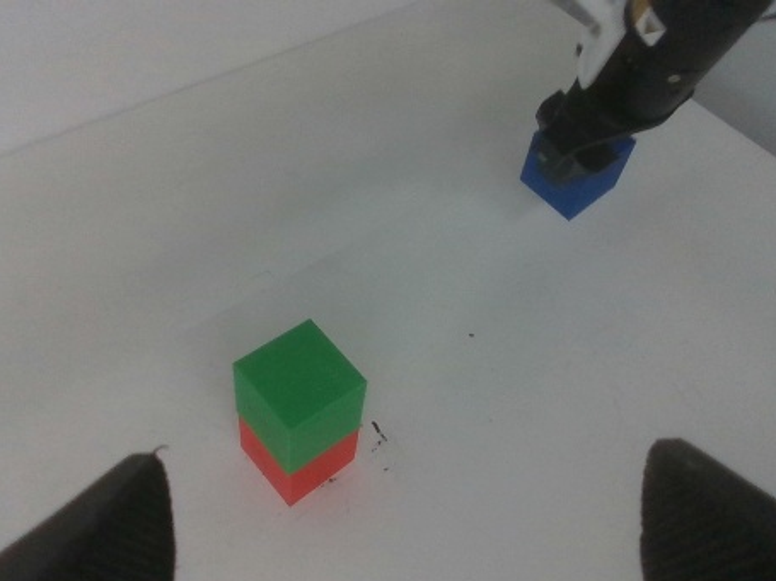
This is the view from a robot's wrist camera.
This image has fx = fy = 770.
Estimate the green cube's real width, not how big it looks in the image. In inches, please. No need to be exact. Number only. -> 3
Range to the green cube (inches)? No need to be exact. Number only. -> 16
